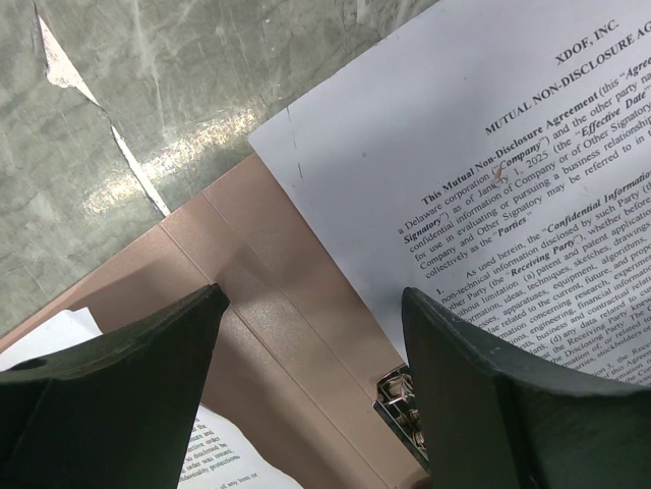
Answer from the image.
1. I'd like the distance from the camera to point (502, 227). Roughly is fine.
Depth: 15 centimeters.
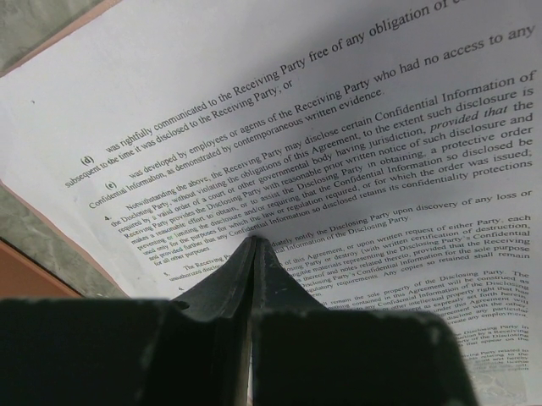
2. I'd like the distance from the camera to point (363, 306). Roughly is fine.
Depth: 17 centimeters.
